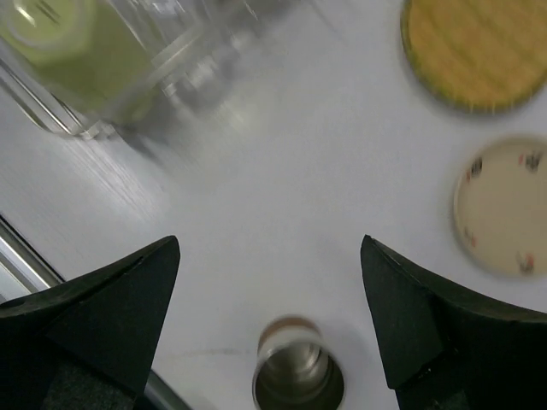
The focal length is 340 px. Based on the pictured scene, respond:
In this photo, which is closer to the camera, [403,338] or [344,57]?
[403,338]

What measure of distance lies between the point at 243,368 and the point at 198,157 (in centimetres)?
22.8

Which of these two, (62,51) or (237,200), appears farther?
(237,200)

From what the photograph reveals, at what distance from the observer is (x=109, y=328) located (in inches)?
3.60

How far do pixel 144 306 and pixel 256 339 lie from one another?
26.5 cm

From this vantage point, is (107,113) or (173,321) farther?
(173,321)

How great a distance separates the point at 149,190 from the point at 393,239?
0.265 metres

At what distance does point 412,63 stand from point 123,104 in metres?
0.286

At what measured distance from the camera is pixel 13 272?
34.1 centimetres

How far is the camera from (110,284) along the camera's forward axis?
0.092 metres

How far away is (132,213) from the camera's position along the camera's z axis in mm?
350

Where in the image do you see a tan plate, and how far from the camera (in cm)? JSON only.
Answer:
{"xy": [505, 205], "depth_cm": 36.8}

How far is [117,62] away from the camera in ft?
0.796

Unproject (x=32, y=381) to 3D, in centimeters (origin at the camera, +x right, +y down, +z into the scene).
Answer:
(-4.9, 3.5, 6.5)

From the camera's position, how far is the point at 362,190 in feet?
1.192

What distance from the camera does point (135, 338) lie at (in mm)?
107

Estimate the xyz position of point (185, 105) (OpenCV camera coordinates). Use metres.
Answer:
(-0.100, -0.104, 0.355)

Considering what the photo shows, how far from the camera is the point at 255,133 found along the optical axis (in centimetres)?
35.8
